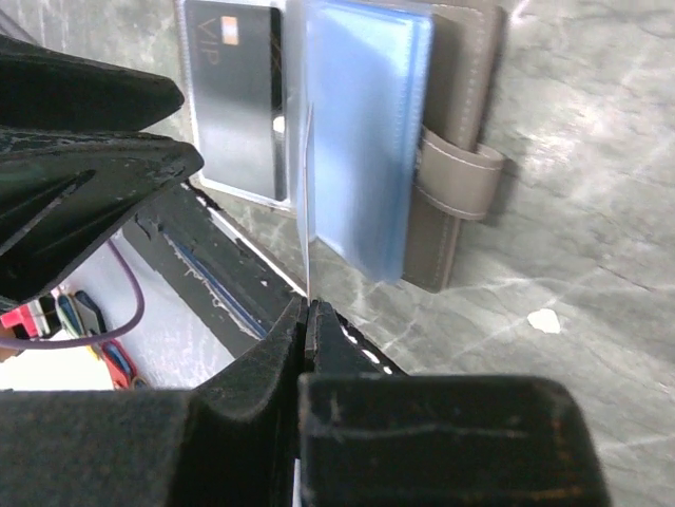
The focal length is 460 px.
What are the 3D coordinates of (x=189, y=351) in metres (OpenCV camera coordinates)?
(-0.142, 0.094, 0.437)

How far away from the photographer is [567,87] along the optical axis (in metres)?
0.13

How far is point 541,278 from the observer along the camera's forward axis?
15.3cm

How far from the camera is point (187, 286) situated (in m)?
0.37

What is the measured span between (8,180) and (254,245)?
161mm

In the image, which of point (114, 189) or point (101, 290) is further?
point (101, 290)

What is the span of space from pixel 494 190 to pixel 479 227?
0.060ft

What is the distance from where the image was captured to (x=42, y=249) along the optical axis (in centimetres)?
15.6

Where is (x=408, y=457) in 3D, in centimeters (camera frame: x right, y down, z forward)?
(0.5, 1.4, 3.0)

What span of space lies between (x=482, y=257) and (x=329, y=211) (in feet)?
0.21

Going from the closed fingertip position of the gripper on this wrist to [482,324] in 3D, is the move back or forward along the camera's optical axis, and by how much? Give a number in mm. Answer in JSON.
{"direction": "forward", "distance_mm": 28}

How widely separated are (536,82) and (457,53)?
0.03m

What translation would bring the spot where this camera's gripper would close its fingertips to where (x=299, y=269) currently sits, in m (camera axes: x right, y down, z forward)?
(-0.014, -0.009, 0.107)

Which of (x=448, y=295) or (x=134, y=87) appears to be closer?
(x=134, y=87)

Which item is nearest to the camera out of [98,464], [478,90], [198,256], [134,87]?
[98,464]

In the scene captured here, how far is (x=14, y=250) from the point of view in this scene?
0.15m

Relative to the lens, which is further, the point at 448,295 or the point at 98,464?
the point at 448,295

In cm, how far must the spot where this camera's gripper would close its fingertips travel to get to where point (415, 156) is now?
6.0

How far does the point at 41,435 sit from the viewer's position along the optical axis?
31 millimetres

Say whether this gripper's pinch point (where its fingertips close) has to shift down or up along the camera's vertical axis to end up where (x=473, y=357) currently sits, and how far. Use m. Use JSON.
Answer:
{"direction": "down", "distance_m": 0.024}

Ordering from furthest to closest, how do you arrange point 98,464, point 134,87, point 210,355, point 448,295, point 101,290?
point 101,290, point 210,355, point 448,295, point 134,87, point 98,464

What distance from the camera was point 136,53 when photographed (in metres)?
0.30

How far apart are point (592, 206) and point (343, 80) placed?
9.0 centimetres

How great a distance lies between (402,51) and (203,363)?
359 mm

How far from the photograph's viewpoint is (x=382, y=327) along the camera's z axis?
0.22 metres

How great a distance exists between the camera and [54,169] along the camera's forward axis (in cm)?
13.3

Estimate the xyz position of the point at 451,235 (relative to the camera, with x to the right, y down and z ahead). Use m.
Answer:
(0.042, -0.007, 0.168)
